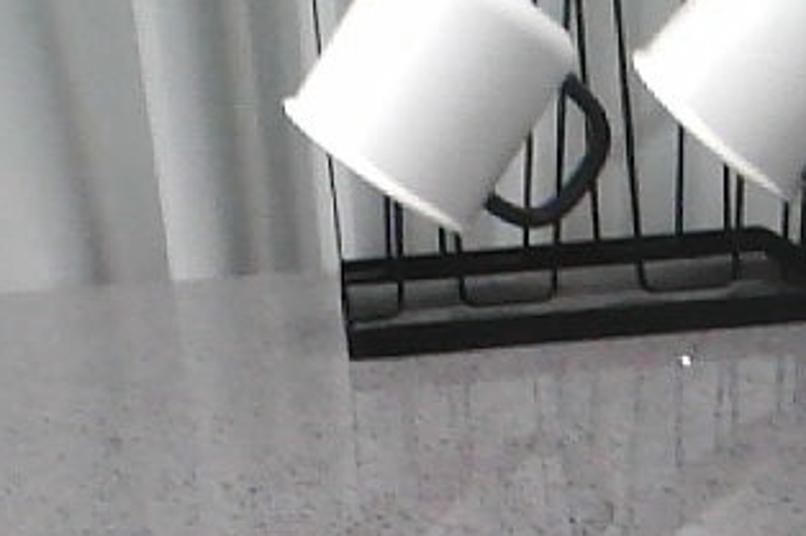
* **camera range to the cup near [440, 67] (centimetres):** 47.5
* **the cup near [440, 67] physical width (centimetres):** 12.5
